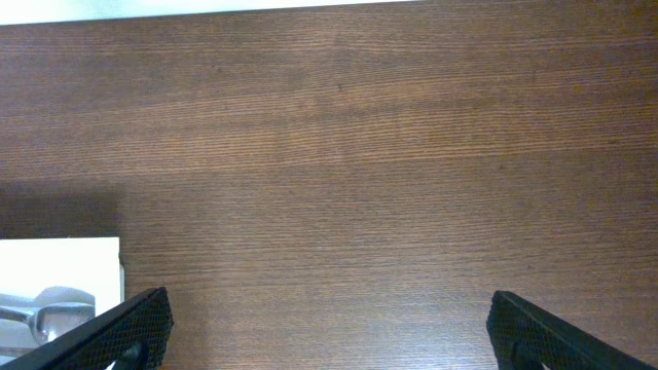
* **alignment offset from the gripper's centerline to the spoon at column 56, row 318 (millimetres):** 231 left; 150 down
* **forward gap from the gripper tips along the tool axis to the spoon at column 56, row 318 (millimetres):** 135
